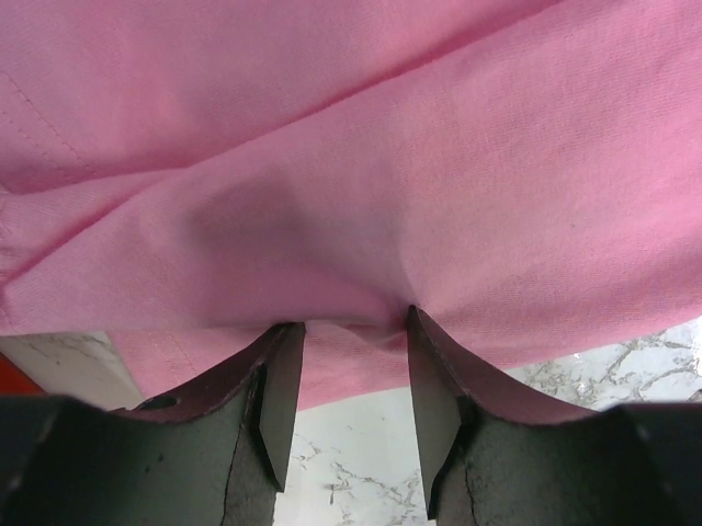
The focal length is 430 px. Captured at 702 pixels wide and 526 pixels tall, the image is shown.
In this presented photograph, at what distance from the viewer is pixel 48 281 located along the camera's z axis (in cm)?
13.8

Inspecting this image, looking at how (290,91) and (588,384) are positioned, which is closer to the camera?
(290,91)

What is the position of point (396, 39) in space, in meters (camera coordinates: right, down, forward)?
(0.010, -0.055, 0.105)

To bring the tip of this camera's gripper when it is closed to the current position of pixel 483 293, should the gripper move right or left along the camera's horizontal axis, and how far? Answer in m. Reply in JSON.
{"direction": "right", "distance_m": 0.045}

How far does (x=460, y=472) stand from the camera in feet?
0.236

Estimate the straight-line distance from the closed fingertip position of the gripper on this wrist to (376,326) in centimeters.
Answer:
0.9

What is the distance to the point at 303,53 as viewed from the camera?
10.6cm

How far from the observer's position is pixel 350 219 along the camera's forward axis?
0.426 feet

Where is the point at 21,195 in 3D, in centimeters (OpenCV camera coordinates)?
(-9.9, -2.0, 12.5)

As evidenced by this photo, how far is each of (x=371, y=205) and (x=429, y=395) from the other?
5.6 cm

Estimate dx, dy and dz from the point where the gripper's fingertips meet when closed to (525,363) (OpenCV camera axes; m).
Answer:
(0.066, 0.019, 0.014)

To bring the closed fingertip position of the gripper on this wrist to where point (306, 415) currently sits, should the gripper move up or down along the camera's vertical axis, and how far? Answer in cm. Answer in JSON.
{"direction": "down", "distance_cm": 4.5}

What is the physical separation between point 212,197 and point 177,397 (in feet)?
0.216

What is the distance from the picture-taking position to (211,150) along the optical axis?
0.120 metres

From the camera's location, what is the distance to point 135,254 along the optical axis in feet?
0.441

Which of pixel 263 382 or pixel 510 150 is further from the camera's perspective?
pixel 510 150

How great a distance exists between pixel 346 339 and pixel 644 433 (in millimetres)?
129

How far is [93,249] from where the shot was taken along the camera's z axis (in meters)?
0.134

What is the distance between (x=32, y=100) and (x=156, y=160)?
0.033 metres

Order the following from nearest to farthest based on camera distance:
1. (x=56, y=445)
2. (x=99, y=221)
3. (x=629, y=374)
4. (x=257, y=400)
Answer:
(x=56, y=445), (x=257, y=400), (x=99, y=221), (x=629, y=374)

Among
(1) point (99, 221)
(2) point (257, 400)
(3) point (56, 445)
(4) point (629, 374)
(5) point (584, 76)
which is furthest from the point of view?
(4) point (629, 374)

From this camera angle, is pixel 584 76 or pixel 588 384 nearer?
pixel 584 76

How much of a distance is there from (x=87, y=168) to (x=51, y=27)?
0.117 feet

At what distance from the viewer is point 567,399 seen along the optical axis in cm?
17.8

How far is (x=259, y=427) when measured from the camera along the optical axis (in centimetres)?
8.3

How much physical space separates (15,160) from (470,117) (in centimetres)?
12.7

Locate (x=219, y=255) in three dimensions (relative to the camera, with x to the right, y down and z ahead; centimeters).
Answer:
(-4.4, -0.3, 13.7)
